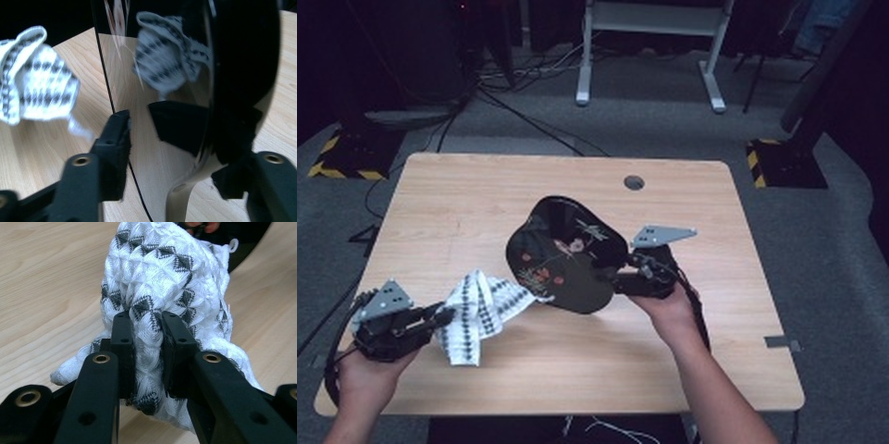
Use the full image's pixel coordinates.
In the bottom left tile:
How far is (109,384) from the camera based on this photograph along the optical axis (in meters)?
0.06

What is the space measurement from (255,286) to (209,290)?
0.734 ft

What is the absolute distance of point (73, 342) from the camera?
0.663 ft

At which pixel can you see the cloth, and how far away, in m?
(166, 273), 0.104 m

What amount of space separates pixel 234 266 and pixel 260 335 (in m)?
0.10

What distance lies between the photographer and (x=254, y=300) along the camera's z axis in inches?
11.07

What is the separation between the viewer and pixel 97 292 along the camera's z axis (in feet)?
0.81

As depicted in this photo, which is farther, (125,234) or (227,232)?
(227,232)

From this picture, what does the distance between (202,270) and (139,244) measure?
3.9 centimetres

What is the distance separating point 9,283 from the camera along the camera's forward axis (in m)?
0.23

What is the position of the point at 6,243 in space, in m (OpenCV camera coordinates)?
(-0.204, -0.130, 0.272)

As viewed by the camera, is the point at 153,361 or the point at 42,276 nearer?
the point at 153,361

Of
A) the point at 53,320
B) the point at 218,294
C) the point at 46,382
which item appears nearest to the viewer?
the point at 218,294

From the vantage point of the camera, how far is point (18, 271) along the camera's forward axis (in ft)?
0.81

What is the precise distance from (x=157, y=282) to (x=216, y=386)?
0.196 ft

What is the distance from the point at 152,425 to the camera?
0.564ft

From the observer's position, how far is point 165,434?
169 mm

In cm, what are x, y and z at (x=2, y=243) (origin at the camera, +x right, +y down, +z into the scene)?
(-21.0, -12.9, 27.1)
